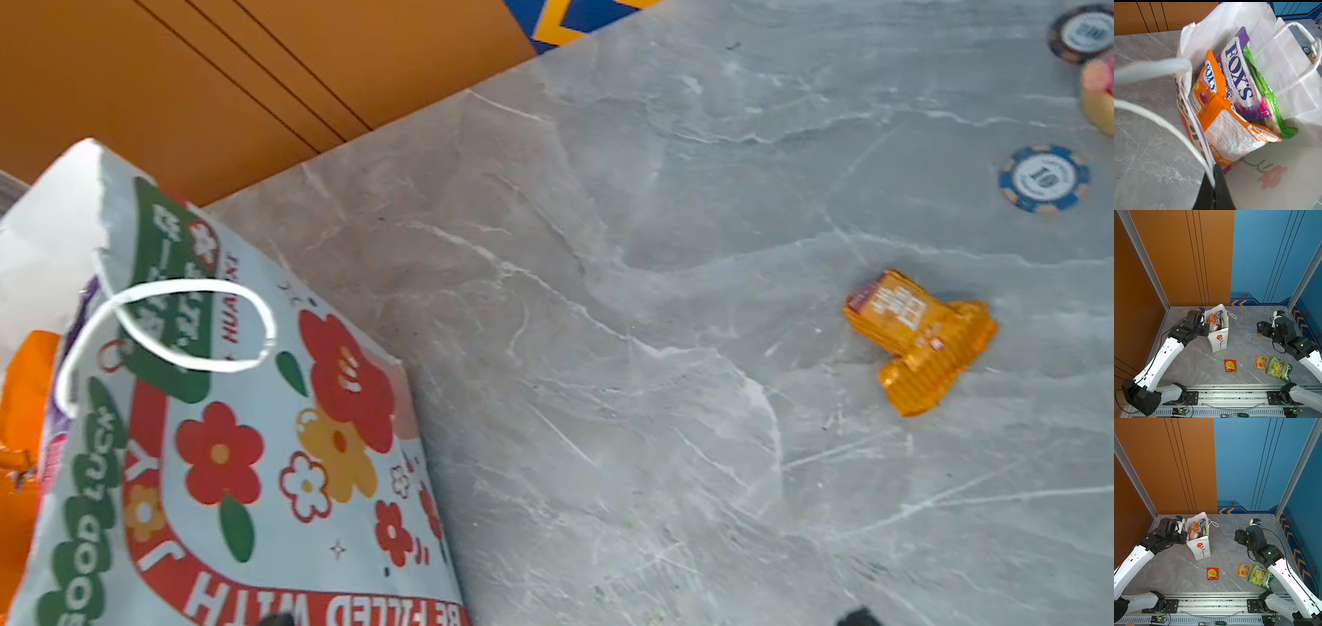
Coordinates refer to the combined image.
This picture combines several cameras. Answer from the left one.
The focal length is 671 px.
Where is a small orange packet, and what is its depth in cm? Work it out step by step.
Location: (921, 338)
Opposite edges: (887, 351), (981, 301)
Size in pixels = √((981 - 887)² + (351 - 301)²) = 106 px
True size ≈ 5.4 cm
Distance from the camera = focal length · true size / size in pixels = 671 · 5.4 / 106 = 34.2 cm
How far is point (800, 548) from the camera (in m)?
0.349
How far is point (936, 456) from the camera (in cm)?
33.9
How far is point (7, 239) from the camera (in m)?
0.300
